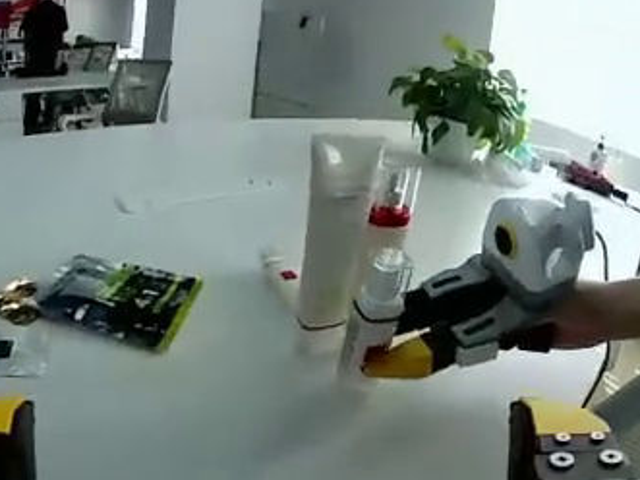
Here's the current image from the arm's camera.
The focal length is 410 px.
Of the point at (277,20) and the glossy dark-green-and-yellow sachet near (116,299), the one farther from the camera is the point at (277,20).
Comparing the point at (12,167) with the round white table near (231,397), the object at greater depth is the point at (12,167).
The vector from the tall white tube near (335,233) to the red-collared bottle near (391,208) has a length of 0.056 meters.
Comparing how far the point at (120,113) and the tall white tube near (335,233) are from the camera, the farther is the point at (120,113).
